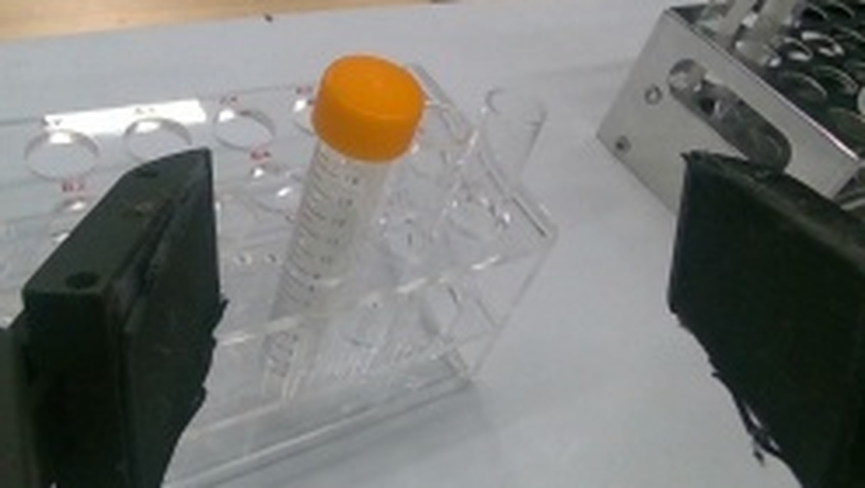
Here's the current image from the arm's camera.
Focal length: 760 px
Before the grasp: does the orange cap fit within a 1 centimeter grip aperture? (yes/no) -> No
